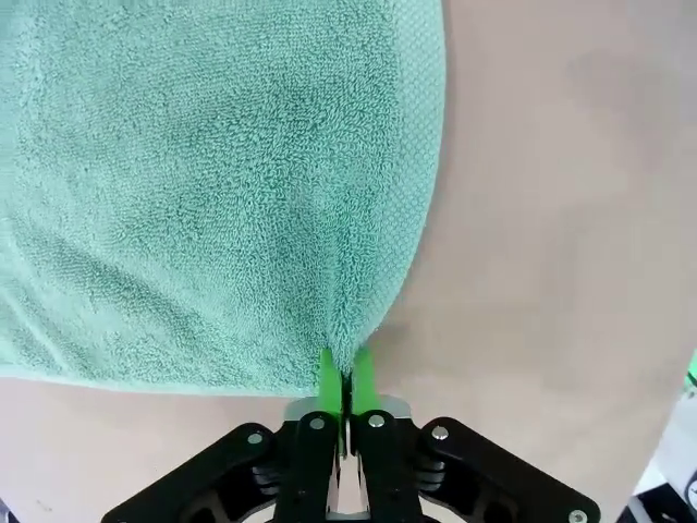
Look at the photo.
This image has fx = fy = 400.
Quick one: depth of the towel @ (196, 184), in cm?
Estimated at 13.7 centimetres.
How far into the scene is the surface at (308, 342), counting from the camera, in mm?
It's roughly 156 millimetres from the lens.
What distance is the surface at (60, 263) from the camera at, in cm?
It's 14.9 centimetres away.
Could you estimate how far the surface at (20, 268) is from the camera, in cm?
I'd say 14.8 centimetres.
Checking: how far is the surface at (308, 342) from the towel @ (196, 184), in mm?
Best guess: 75 millimetres.
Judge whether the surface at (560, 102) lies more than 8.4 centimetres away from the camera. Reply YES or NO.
YES
